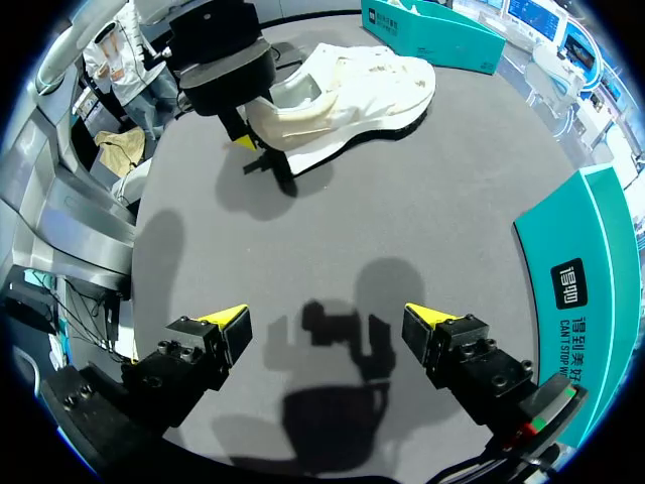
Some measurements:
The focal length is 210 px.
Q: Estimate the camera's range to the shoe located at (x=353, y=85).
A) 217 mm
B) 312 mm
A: A) 217 mm
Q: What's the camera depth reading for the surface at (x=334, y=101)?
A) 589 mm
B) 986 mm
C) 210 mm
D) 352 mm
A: C) 210 mm
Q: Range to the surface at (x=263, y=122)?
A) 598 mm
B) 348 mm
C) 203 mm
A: C) 203 mm
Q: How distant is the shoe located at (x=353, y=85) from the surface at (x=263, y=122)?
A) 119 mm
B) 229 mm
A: A) 119 mm
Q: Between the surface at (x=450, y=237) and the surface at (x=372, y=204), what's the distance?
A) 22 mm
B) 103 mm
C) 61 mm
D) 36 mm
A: B) 103 mm
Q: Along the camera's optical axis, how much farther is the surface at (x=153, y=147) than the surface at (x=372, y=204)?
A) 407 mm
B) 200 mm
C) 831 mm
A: C) 831 mm
